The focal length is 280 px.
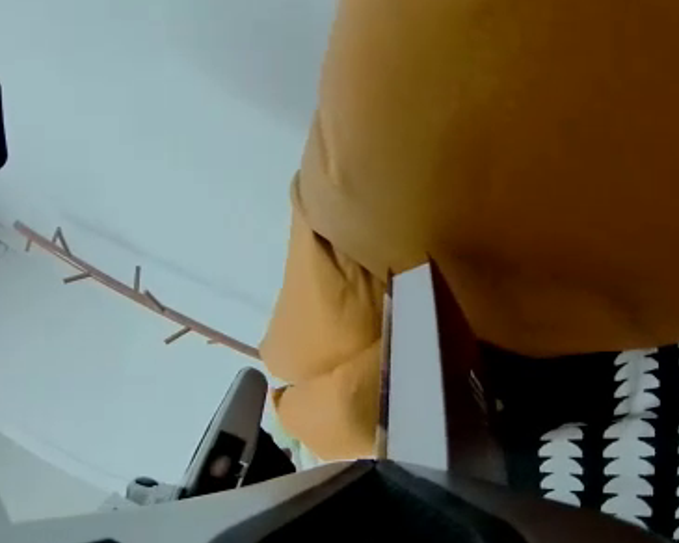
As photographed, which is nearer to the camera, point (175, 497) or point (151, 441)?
point (175, 497)

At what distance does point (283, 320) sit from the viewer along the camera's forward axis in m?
0.53

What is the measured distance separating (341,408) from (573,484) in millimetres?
300

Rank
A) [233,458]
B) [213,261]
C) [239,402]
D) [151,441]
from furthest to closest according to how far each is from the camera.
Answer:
[151,441] > [213,261] > [239,402] > [233,458]

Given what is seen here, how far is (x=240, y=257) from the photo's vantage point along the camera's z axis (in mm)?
825

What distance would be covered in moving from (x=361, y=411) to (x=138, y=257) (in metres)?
1.07

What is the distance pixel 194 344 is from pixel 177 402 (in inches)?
12.32

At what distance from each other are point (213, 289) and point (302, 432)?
2.643 ft

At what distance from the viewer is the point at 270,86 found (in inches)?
15.74

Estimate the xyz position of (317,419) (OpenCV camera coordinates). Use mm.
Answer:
(-39, 225, 397)

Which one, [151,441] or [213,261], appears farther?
[151,441]

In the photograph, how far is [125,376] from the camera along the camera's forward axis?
119.7cm

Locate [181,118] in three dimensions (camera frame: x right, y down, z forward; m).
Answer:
(-0.294, -0.289, 0.479)

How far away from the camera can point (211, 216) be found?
2.306 feet

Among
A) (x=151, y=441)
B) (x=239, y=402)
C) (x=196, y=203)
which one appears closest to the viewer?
(x=239, y=402)

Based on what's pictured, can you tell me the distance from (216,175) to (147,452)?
1.44m

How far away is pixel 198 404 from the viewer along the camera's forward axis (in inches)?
51.56

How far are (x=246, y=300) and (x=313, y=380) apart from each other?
714 millimetres

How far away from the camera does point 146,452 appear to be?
1138 millimetres

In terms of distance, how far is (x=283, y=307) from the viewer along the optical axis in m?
0.52

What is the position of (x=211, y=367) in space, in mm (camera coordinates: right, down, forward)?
(-673, 474, 1356)

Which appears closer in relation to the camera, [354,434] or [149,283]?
[354,434]

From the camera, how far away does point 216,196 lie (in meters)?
0.63
